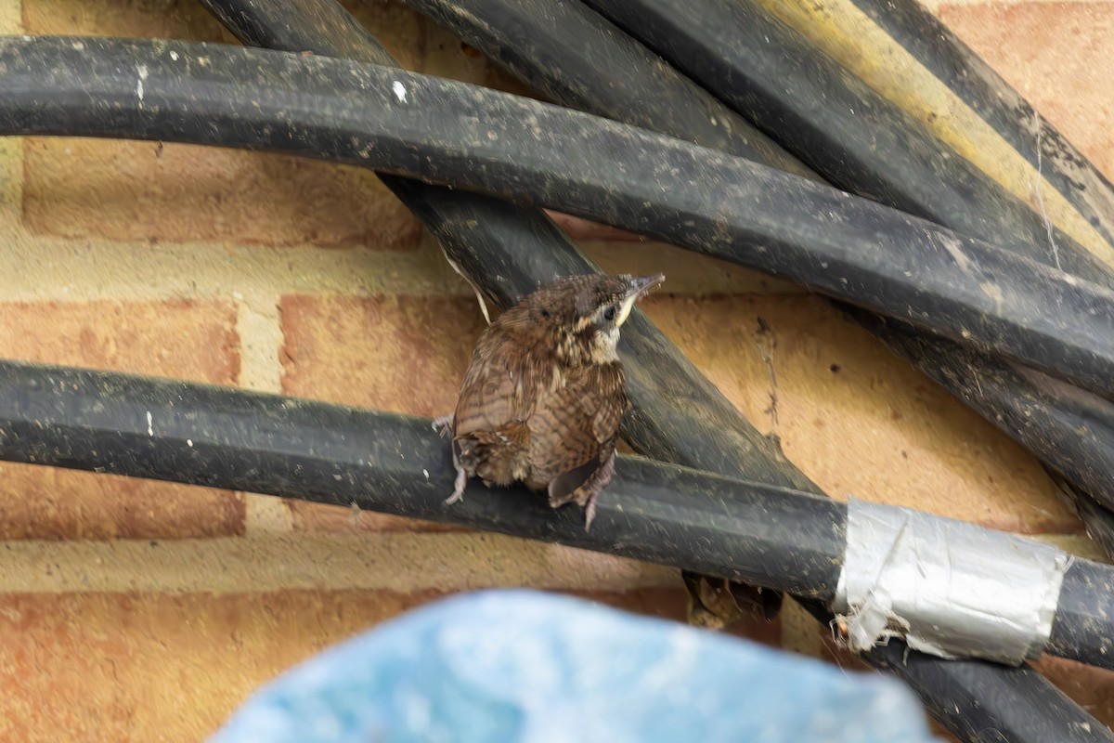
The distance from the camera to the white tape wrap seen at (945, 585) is 60.1 cm.
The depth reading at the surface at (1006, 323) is 61.2 cm.
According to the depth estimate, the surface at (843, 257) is 60.6 cm from the camera.
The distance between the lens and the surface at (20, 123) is 58.2 cm.
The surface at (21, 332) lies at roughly 67.4 cm from the camera.
